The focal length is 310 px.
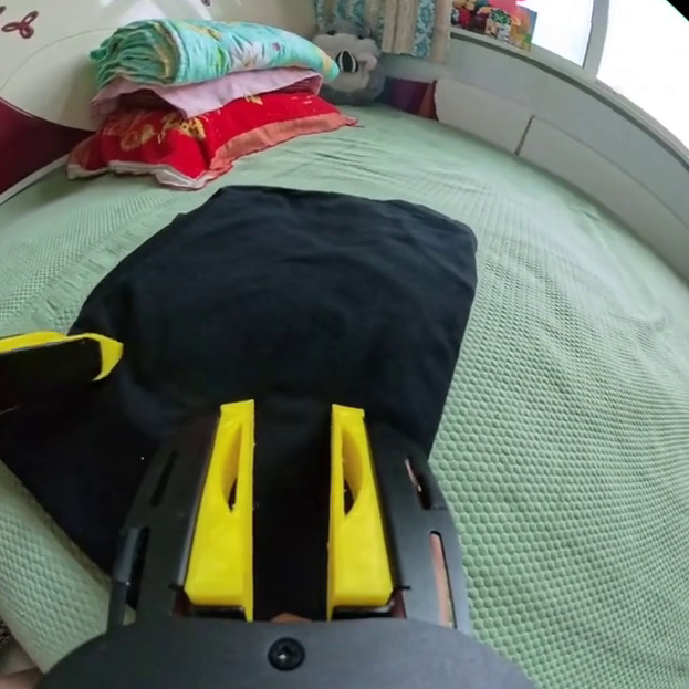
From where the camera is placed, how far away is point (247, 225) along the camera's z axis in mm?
307

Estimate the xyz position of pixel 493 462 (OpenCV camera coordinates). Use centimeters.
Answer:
(10.9, 7.8, 19.8)

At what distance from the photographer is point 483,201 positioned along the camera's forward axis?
0.544 meters

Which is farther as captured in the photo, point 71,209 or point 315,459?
point 71,209

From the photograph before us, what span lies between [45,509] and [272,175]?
56.3 cm

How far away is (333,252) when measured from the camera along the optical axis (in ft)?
0.906

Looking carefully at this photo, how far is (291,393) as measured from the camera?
0.192m

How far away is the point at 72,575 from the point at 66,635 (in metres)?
0.043

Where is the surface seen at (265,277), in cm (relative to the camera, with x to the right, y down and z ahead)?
(-6.4, -5.8, 25.3)

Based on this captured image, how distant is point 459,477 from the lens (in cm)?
18.8

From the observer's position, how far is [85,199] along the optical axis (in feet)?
1.411

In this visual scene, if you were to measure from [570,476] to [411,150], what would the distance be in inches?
31.52

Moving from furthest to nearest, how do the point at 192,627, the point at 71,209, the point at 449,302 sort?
the point at 71,209 → the point at 449,302 → the point at 192,627

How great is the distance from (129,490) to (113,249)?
31.3 cm

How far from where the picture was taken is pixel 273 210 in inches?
12.93

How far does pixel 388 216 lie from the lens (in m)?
0.317

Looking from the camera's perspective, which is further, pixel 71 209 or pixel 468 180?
pixel 468 180

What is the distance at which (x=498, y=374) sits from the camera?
0.820 feet

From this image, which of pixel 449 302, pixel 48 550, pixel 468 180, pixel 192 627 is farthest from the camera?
pixel 468 180

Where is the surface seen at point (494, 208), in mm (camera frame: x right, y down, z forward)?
(279, -261, 532)

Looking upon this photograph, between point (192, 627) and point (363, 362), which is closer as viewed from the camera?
point (192, 627)

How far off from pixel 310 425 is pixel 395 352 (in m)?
0.081

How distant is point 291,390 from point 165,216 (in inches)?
13.68
